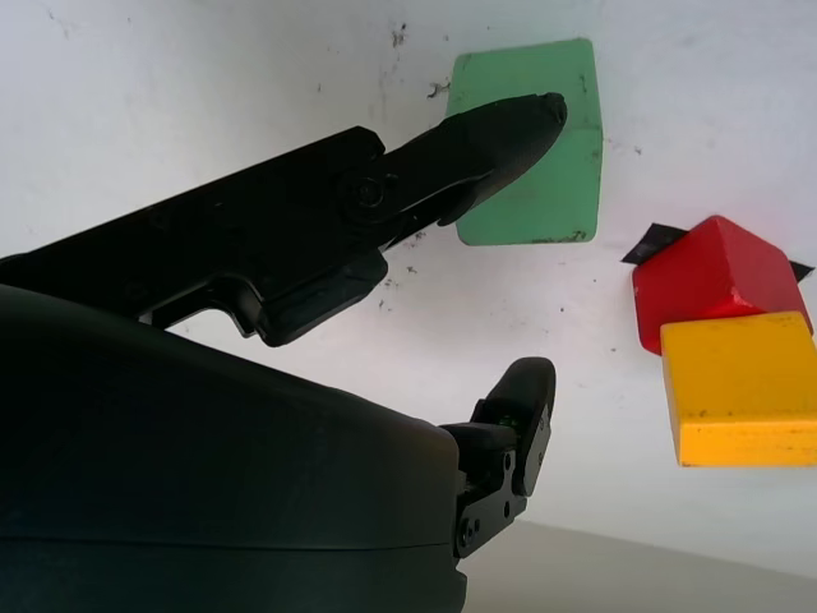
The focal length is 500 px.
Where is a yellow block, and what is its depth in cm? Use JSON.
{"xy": [742, 373], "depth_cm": 18.0}
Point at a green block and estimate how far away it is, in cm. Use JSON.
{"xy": [552, 204], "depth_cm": 14.3}
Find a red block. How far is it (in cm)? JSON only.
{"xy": [721, 271], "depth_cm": 19.7}
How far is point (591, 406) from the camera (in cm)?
38.8
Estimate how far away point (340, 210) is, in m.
0.087
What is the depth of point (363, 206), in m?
0.089
